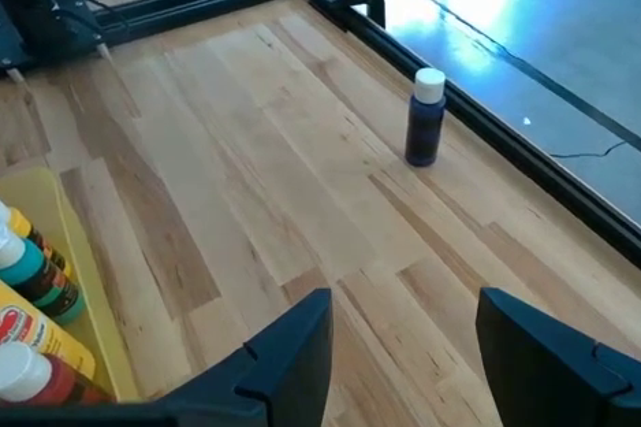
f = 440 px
Q1. If the gripper always grabs whichever remaining object is closest to the camera, would it grab the small dark paint bottle at <429, 101> later than the white cap at <12, 377>?
A1. yes

Q2. Stretching a string straight from the camera to each, which of the small dark paint bottle at <429, 101> or the white cap at <12, 377> needs more string?
A2. the small dark paint bottle

Q3. Reading the image from left to right, which do you come to first, the small dark paint bottle at <429, 101> or the white cap at <12, 377>?
A3. the white cap

Q4. When the white cap at <12, 377> is spotted before the small dark paint bottle at <429, 101> during a straight side-to-side glance across the photo, toward which side, left or right, is the glance moving?
A4. right

Q5. In standard image coordinates, where y grows downward, which of the small dark paint bottle at <429, 101> or the white cap at <12, 377> has the smaller y value?
A5. the small dark paint bottle

